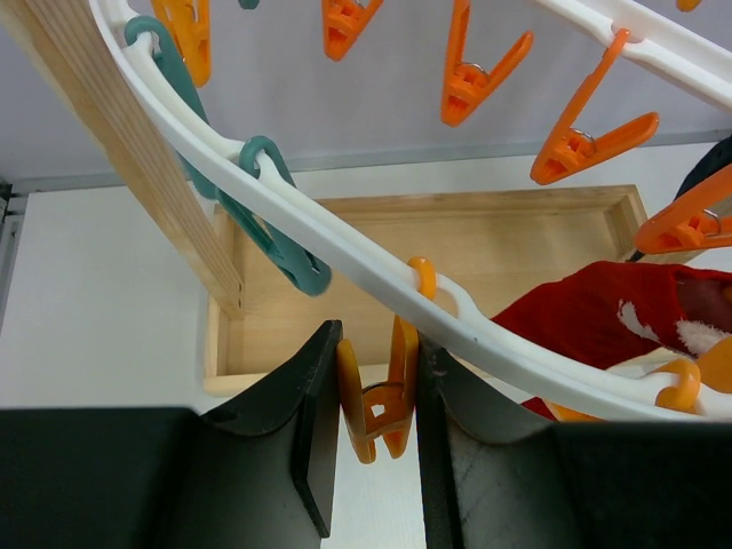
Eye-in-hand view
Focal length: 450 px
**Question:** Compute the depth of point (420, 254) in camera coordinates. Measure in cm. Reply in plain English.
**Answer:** Point (420, 254) sits 60.4 centimeters from the camera.

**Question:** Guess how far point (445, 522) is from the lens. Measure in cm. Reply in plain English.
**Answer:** The camera sees point (445, 522) at a depth of 6.7 centimeters.

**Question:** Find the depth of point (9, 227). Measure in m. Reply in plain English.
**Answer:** Looking through the camera, point (9, 227) is about 0.616 meters away.

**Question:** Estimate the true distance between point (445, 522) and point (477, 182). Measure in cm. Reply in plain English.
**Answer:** A string stretched from point (445, 522) to point (477, 182) would measure 63.9 centimeters.

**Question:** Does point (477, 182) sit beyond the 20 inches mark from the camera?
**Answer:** yes

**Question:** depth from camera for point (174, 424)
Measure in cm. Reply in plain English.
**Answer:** In camera coordinates, point (174, 424) has a depth of 3.7 centimeters.

